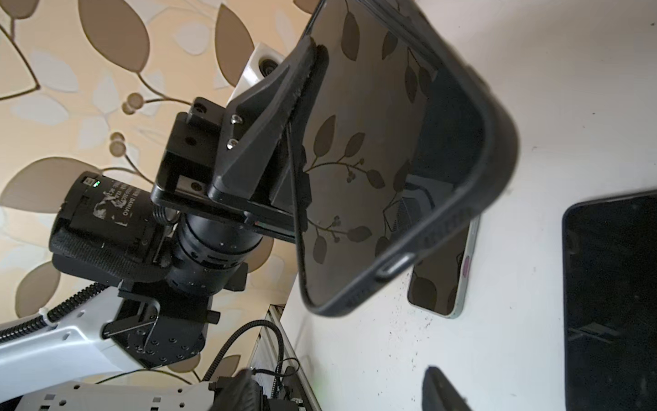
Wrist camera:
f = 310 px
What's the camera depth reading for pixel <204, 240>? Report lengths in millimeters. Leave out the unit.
205

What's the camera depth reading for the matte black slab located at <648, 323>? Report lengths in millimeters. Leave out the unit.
180

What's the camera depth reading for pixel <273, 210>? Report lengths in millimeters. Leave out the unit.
178

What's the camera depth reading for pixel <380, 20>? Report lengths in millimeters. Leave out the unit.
103

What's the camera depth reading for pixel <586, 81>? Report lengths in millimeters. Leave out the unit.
272

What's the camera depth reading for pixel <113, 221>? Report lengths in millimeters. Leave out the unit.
207

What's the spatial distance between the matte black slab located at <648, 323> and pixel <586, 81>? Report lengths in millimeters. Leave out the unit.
200

